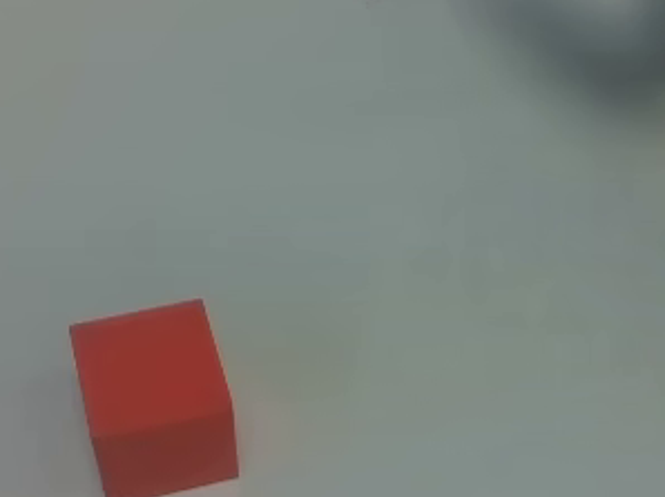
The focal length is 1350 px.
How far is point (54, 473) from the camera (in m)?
0.410
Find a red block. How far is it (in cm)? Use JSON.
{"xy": [150, 366], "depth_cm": 38.6}
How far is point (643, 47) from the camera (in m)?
0.531
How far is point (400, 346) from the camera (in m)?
0.442
